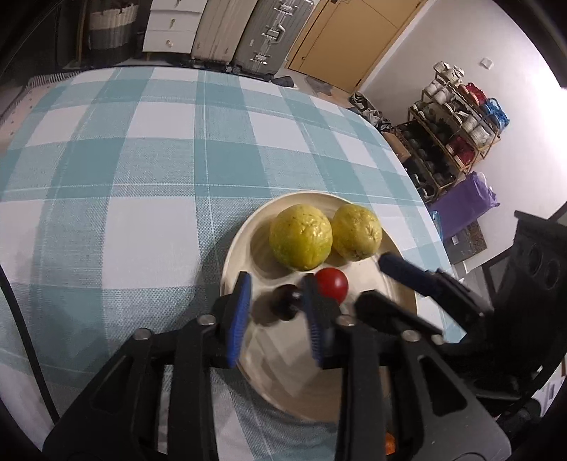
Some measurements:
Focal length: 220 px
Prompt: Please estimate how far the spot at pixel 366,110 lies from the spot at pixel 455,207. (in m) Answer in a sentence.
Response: It comes to 1.273 metres.

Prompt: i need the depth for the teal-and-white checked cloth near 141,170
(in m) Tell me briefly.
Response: Roughly 0.164 metres from the viewpoint.

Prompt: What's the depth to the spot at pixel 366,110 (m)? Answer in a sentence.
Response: The camera is 1.821 metres from the spot at pixel 366,110.

